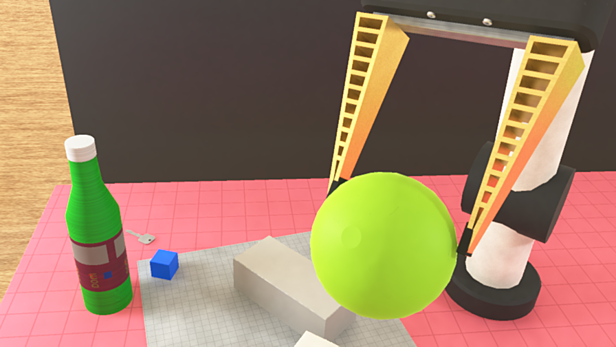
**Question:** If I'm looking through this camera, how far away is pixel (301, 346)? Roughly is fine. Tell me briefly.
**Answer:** 612 millimetres, roughly.

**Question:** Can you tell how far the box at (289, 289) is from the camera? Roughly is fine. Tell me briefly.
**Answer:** Its depth is about 673 millimetres.

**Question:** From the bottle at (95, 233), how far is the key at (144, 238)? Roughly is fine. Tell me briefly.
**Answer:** It comes to 194 millimetres.

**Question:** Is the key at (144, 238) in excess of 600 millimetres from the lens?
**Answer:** yep

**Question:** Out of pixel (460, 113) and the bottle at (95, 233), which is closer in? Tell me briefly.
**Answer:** Going with the bottle at (95, 233).

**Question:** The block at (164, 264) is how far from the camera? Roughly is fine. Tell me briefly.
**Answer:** The block at (164, 264) sits about 734 millimetres away.

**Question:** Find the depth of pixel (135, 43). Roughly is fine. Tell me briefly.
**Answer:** Roughly 1007 millimetres from the viewpoint.

